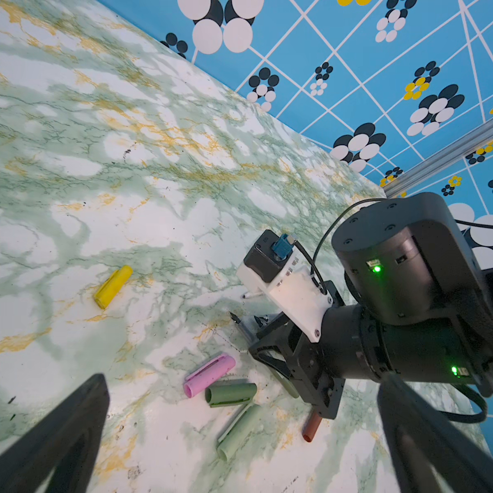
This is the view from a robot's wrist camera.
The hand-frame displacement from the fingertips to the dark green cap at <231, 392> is 0.6 centimeters left, 16.6 centimeters down and 11.2 centimeters forward.
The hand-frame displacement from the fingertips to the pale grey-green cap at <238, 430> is 0.1 centimeters right, 18.8 centimeters down and 9.2 centimeters forward.
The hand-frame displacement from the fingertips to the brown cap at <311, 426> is 8.5 centimeters right, 24.1 centimeters down and 12.5 centimeters forward.
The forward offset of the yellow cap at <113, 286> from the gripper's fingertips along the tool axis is 13.8 centimeters.
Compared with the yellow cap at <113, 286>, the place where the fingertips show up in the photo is lower.
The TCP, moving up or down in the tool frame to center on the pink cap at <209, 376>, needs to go 14.7 centimeters down.
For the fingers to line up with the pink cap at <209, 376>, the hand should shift 2.7 centimeters left.
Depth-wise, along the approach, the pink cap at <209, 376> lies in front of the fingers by 11.5 centimeters.
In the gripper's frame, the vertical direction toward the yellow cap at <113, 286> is down.
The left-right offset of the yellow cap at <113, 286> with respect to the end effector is 11.2 centimeters left.
